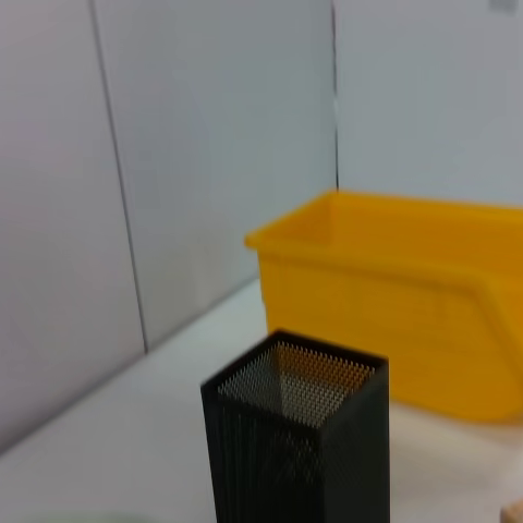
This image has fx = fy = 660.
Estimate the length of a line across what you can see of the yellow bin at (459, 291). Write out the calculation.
Physical span ≈ 16.6 cm
Edges: (399, 399), (418, 199)
Apparent span = sqrt((418 - 399)^2 + (399 - 199)^2) = 201 px
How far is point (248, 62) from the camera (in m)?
0.67
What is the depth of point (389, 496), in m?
0.38
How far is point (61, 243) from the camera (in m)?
0.51
